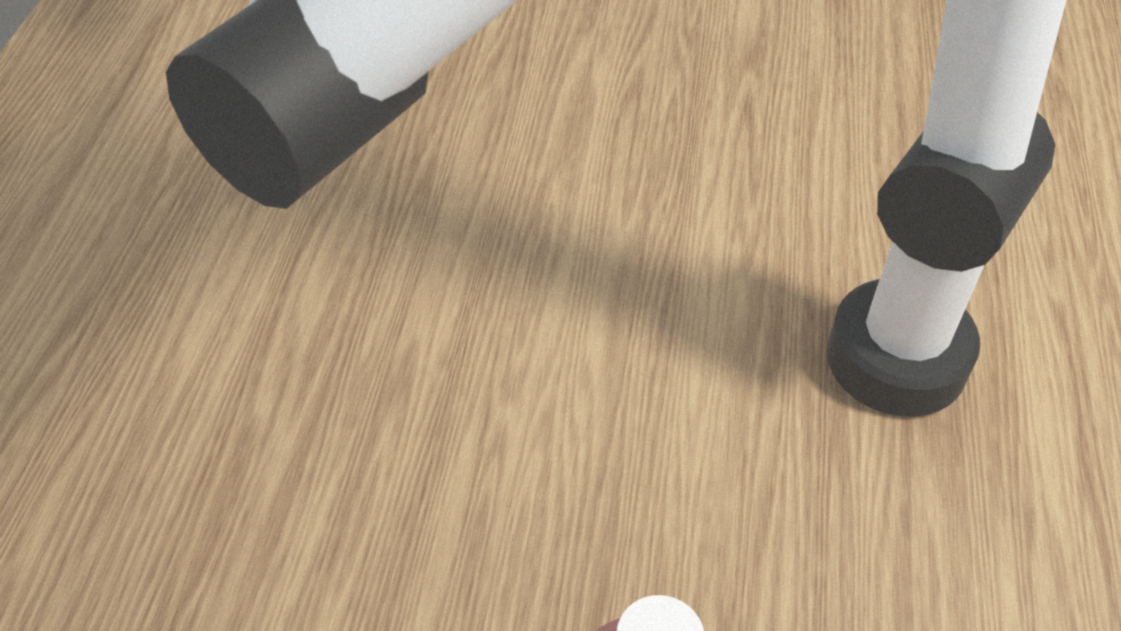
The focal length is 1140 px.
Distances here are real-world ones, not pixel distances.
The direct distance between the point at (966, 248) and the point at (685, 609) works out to 0.261 m.
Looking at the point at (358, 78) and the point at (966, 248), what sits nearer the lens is the point at (358, 78).
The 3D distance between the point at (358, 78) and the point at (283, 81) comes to 0.028 m.
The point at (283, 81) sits 0.380 m from the camera.
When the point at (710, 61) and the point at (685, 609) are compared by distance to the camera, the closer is the point at (685, 609).
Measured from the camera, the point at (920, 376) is 0.644 m away.
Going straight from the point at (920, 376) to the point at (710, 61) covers 0.339 m.
